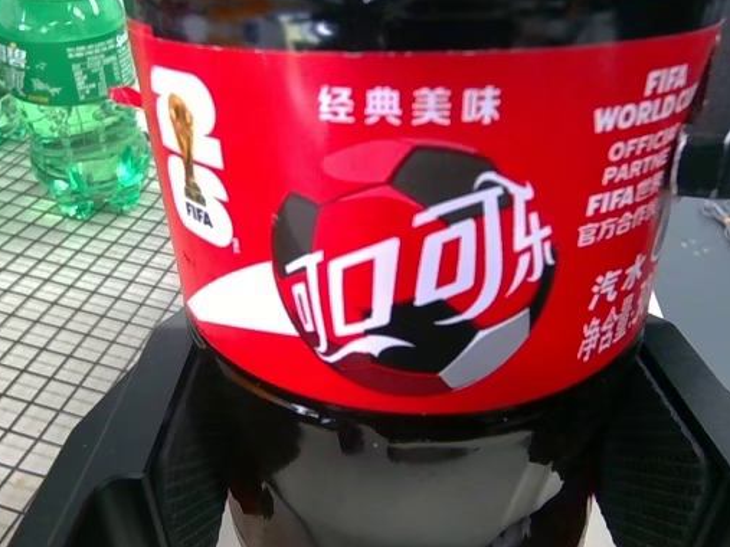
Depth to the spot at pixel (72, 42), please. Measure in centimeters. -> The camera sees the spot at pixel (72, 42) at a depth of 24.5 cm.
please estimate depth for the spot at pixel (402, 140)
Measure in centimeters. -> The camera is separated from the spot at pixel (402, 140) by 5.1 cm.
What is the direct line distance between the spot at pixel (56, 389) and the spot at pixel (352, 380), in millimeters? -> Going straight from the spot at pixel (56, 389) to the spot at pixel (352, 380) covers 223 mm.
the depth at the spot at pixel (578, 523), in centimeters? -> In camera coordinates, the spot at pixel (578, 523) has a depth of 8.0 cm.
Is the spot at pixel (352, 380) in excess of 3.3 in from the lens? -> no
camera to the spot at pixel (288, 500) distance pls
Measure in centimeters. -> In camera coordinates, the spot at pixel (288, 500) has a depth of 7.0 cm.
